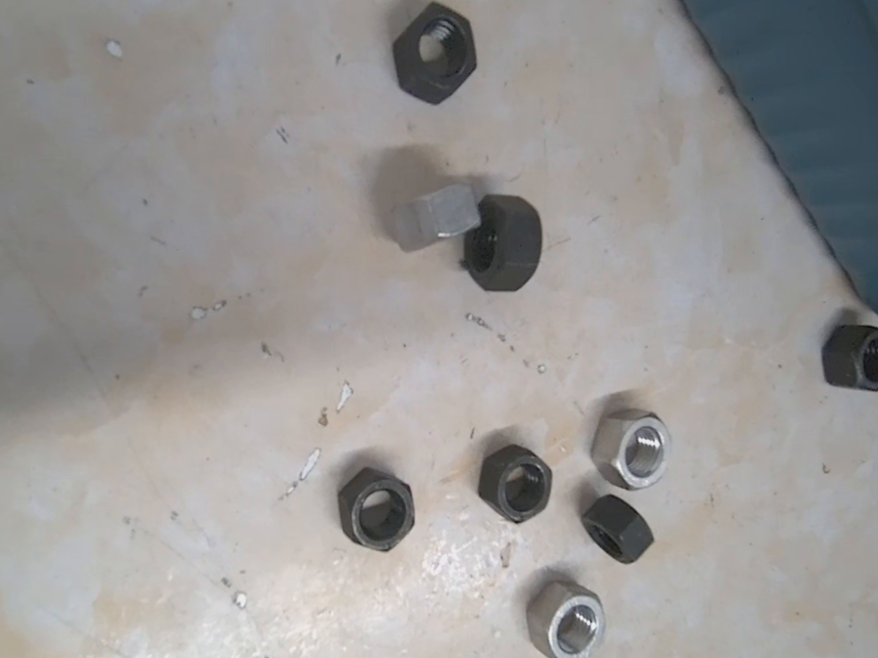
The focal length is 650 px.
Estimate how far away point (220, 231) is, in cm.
17.4
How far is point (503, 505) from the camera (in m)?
0.202
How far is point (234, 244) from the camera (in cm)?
17.6
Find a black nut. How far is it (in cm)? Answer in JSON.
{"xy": [435, 51], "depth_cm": 18.6}
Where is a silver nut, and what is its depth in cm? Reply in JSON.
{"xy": [634, 436], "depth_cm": 22.7}
